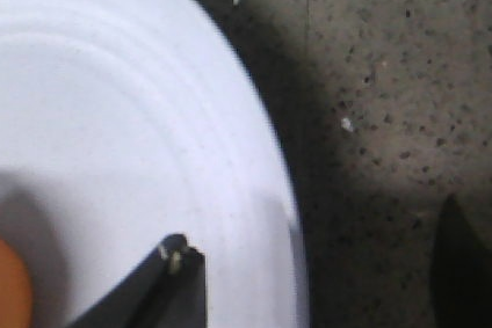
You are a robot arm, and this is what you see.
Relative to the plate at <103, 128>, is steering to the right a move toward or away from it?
away from
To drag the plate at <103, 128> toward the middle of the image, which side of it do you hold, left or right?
right
